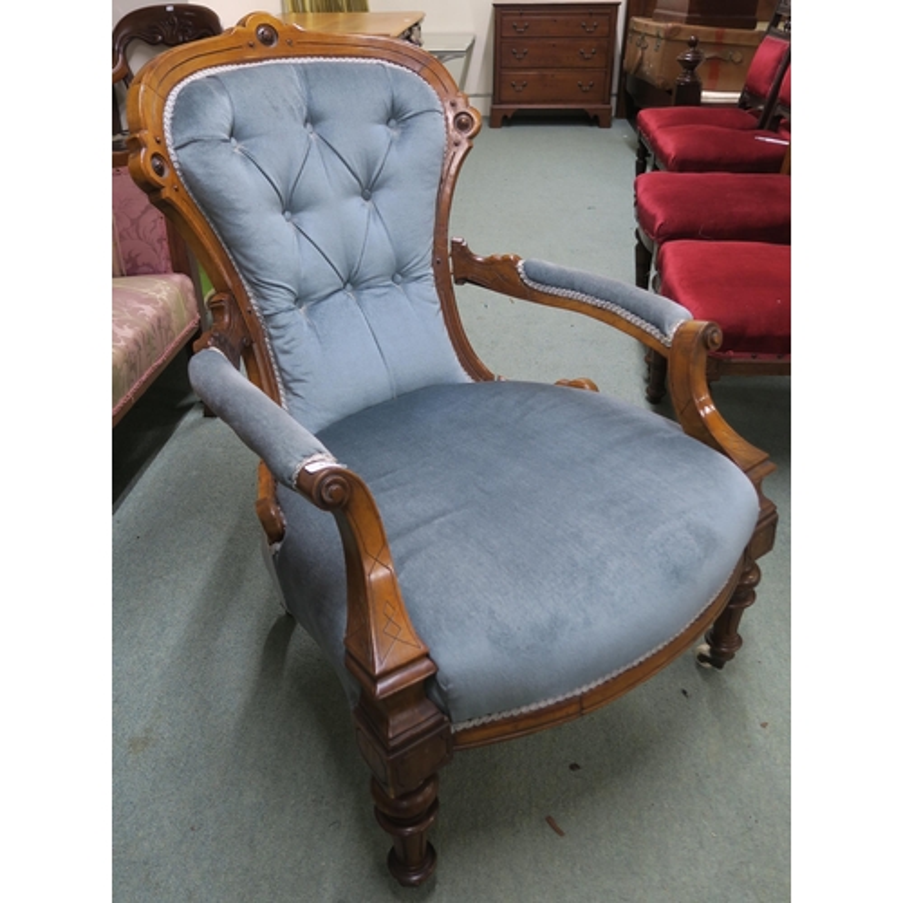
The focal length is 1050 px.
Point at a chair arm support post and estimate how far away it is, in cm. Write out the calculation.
Position in the image: (385, 674)
Opposite edges: (338, 465), (425, 876)
Size in the image = sqrt((425 - 338)^2 + (876 - 465)^2) = 420 px
Real size ≈ 47.7 cm
Depth = focal length * real size / size in the image = 1050 * 47.7 / 420 = 119.2 cm
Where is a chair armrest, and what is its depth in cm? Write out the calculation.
Position in the image: (353, 515)
Opposite edges: (215, 349), (421, 681)
Size in the image = sqrt((421 - 215)^2 + (681 - 349)^2) = 391 px
Real size ≈ 44.1 cm
Depth = focal length * real size / size in the image = 1050 * 44.1 / 391 = 118.4 cm
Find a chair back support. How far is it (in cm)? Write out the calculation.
Position in the image: (304, 255)
Opposite edges: (275, 53), (380, 400)
Size in the image = sqrt((380 - 275)^2 + (400 - 53)^2) = 363 px
Real size ≈ 54.2 cm
Depth = focal length * real size / size in the image = 1050 * 54.2 / 363 = 156.8 cm
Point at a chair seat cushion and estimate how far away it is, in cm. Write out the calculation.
Position in the image: (524, 537)
Opposite edges: (282, 544), (752, 530)
Size in the image = sqrt((752 - 282)^2 + (544 - 530)^2) = 470 px
Real size ≈ 58.7 cm
Depth = focal length * real size / size in the image = 1050 * 58.7 / 470 = 131.1 cm
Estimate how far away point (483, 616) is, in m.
1.190
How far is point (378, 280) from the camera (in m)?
1.645
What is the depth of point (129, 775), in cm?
154.9
